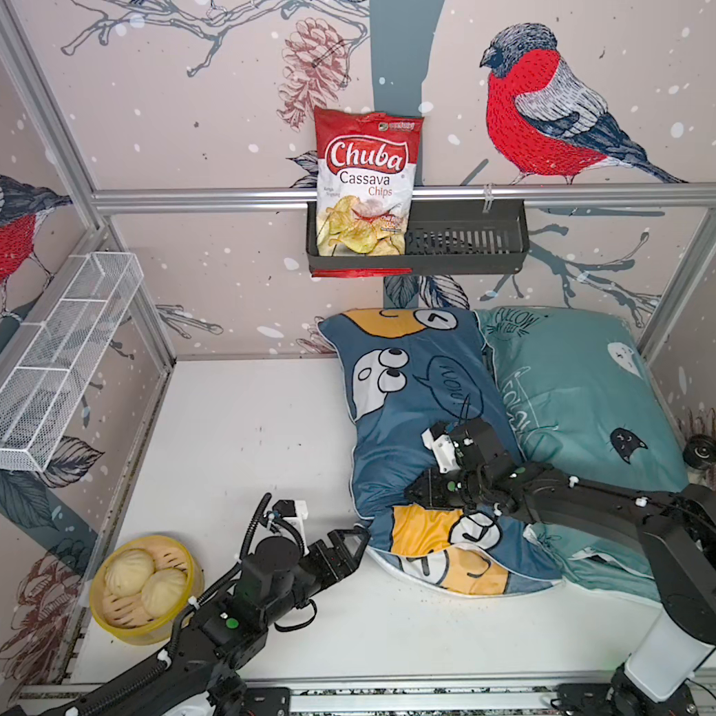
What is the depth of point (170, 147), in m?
0.90
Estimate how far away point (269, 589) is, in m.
0.63
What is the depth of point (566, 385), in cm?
94.8
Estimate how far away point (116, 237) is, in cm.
100.9
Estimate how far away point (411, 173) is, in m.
0.87
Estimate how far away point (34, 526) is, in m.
0.81
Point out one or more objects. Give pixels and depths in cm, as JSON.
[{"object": "horizontal aluminium bar", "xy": [98, 192], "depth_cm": 94.3}, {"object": "white wire mesh basket", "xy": [57, 351], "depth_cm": 81.3}, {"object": "red Chuba chips bag", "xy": [368, 161], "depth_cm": 84.4}, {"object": "black wire shelf basket", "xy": [445, 237], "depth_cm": 108.4}]
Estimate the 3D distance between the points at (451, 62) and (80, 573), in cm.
111.3
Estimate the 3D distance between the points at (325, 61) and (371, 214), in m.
0.24
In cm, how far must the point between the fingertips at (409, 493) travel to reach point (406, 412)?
15.2
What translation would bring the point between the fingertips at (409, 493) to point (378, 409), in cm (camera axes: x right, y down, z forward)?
-5.4, -15.1, 5.8
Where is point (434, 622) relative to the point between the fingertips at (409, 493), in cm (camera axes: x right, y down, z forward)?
3.9, 20.3, -6.0
